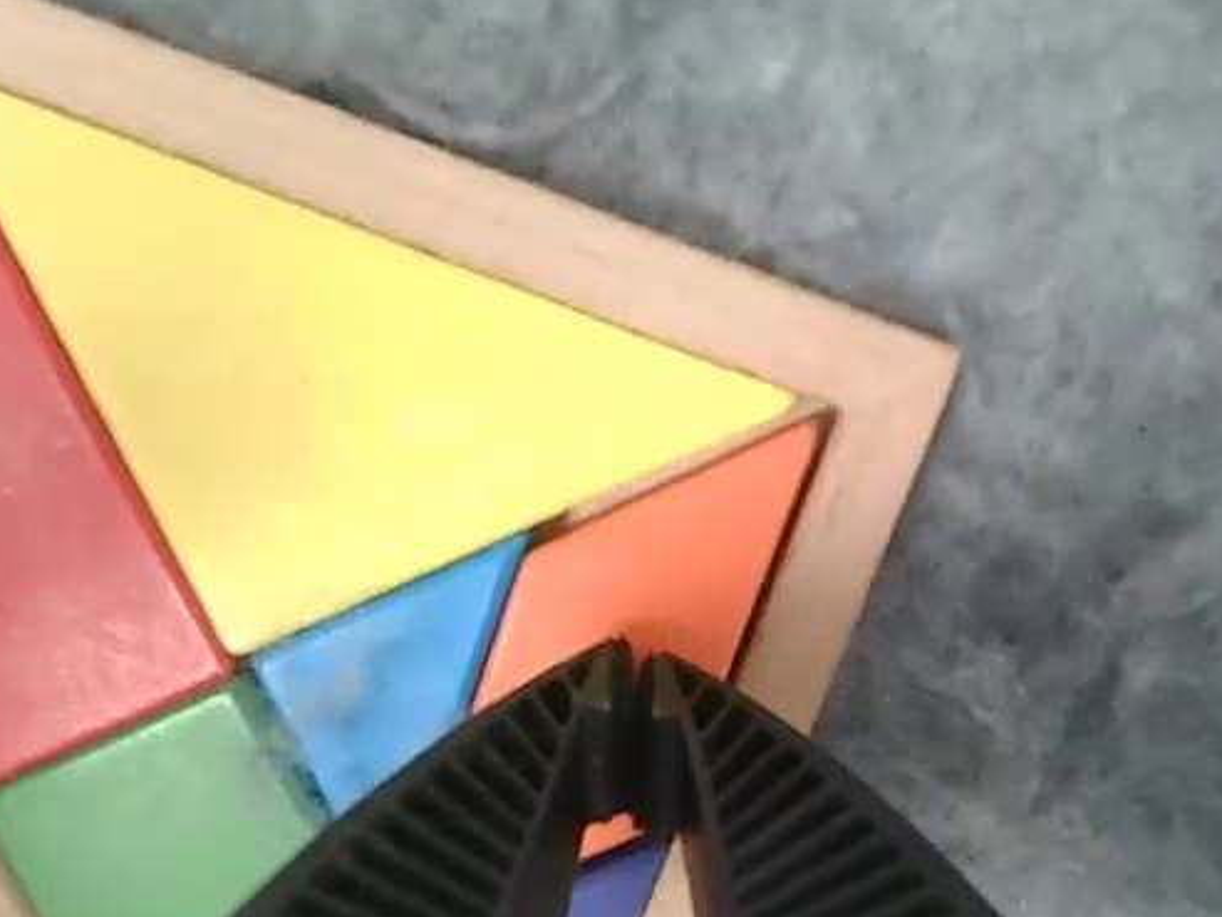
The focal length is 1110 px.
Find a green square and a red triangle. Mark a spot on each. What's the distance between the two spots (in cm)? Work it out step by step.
Green square: at (135, 841), depth ≈ 12.8 cm
Red triangle: at (26, 581), depth ≈ 12.3 cm
Offset in the image plane ≈ 3.1 cm
Depth offset = 12.8 − 12.3 = 0.5 cm
Distance = √(offset in the image plane² + depth offset²) = √(3.1² + 0.5²) = 3.1 cm
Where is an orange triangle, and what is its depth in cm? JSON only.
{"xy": [665, 556], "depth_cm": 12.2}
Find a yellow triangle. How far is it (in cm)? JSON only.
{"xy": [370, 380], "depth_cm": 11.9}
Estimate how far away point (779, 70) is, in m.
0.123
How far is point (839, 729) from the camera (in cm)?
13.5
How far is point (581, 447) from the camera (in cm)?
12.0
